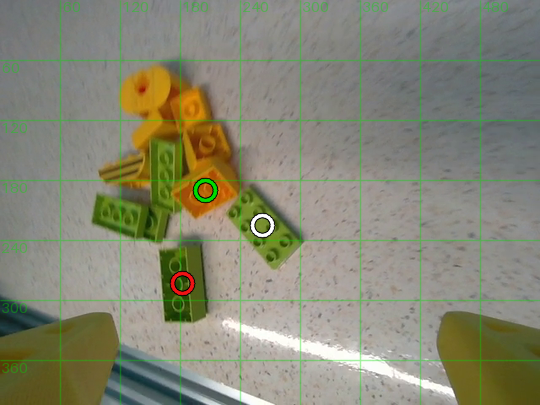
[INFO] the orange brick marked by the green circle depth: 0.267 m
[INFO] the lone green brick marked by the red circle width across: 0.037 m
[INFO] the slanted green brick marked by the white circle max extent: 0.063 m
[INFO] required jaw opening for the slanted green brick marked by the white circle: 0.033 m
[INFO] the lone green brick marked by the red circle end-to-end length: 0.063 m
